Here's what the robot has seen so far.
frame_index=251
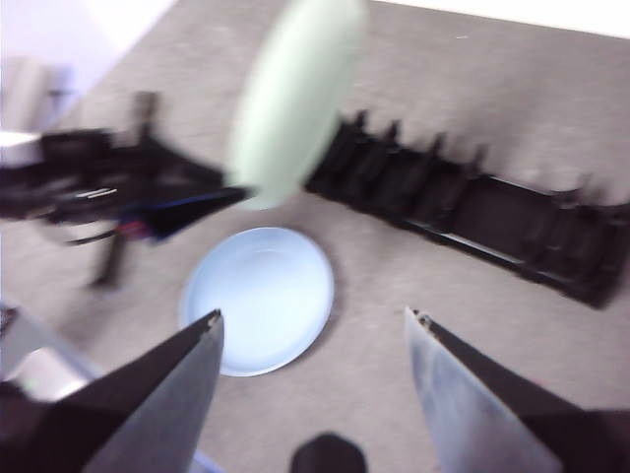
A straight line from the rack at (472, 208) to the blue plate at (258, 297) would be 30 centimeters long.
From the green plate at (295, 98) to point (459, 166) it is 29 centimeters.
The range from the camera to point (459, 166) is 58 centimeters.
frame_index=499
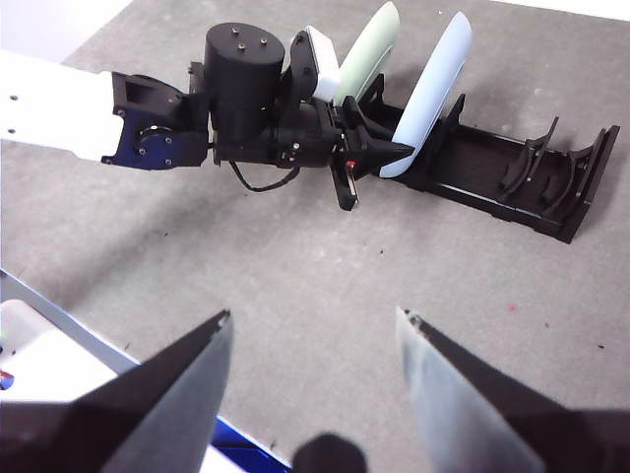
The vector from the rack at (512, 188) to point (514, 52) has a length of 28 centimeters.
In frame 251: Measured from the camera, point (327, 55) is 39 centimeters away.
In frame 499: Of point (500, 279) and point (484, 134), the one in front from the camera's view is point (500, 279).
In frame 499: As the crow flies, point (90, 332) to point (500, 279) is 50 centimeters.
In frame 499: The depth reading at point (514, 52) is 69 centimeters.
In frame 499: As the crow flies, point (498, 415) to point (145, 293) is 56 centimeters.
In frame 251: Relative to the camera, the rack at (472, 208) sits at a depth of 57 centimeters.
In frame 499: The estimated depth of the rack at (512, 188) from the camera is 54 centimeters.
